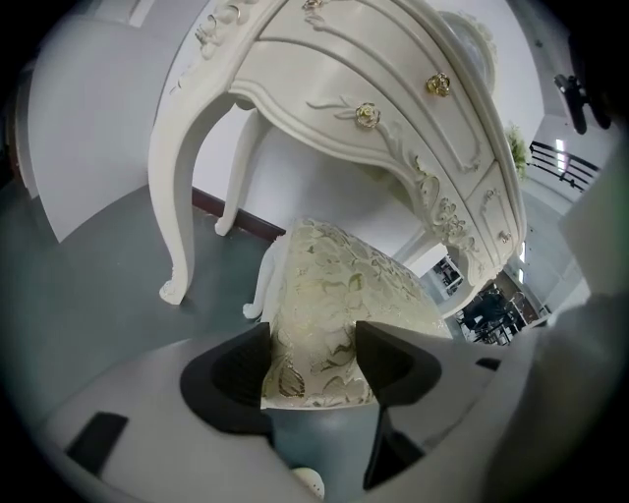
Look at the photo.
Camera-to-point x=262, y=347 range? 2.8 inches
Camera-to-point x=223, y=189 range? 23.6 inches
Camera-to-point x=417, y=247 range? 27.5 inches
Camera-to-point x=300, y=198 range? 25.1 inches
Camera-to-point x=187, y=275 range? 11.7 inches
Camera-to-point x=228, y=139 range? 18.1 inches
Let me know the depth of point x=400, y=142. 5.4 inches
